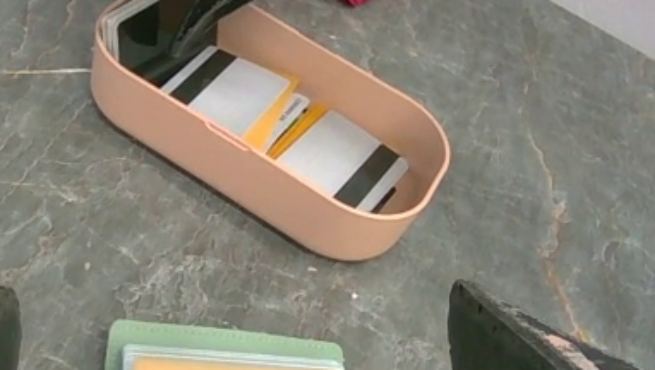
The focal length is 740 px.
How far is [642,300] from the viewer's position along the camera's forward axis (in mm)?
439

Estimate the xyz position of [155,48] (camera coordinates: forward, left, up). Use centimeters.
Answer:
(38.4, 9.1, 7.1)

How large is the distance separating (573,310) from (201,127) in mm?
223

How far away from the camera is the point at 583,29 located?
0.634 metres

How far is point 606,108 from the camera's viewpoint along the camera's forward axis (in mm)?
565

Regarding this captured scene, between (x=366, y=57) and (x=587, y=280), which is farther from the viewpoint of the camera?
(x=366, y=57)

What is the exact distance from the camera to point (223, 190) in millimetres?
366

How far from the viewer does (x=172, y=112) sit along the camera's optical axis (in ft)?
1.144

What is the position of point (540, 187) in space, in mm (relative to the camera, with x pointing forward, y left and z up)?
(476, -130, -2)

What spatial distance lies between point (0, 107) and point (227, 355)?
7.04 inches

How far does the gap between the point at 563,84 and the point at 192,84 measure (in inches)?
11.67

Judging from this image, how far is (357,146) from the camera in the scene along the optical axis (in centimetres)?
41.8

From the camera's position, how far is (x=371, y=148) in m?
0.422

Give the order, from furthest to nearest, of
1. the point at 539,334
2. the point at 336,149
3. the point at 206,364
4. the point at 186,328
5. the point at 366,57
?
the point at 366,57 → the point at 336,149 → the point at 186,328 → the point at 206,364 → the point at 539,334

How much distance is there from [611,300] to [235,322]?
8.71 inches

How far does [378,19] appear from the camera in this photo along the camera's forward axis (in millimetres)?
538

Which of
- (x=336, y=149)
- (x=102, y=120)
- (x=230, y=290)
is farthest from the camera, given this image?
(x=336, y=149)

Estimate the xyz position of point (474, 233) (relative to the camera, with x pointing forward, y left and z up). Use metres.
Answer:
(0.426, -0.080, -0.028)

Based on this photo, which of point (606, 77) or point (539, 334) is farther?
point (606, 77)

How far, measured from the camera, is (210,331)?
1.053 ft

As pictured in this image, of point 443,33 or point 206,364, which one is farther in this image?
point 443,33

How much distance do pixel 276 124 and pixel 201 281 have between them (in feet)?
0.346

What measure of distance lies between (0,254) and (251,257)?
11.6cm
